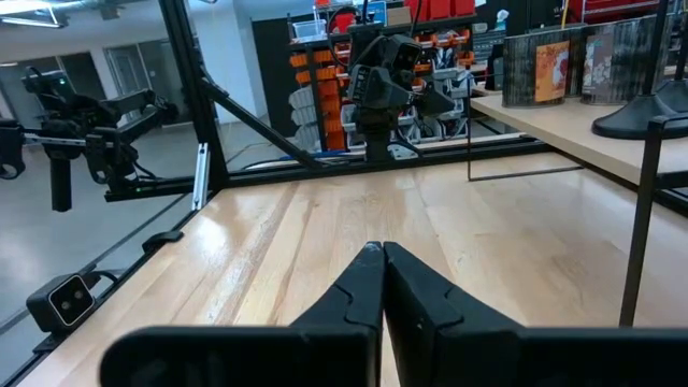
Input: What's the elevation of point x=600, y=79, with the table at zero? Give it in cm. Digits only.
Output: 17.8
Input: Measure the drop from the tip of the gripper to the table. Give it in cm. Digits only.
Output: 18.5
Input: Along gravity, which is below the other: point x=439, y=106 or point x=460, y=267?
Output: point x=460, y=267
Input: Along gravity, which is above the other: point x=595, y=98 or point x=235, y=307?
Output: point x=595, y=98
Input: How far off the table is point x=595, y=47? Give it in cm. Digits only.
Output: 21.3
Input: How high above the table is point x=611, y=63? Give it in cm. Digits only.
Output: 19.5
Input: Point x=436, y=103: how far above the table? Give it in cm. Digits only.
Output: 15.0
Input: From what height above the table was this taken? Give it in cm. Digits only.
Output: 24.4
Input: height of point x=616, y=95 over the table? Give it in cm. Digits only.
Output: 16.0
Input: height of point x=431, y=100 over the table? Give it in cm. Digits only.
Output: 15.3
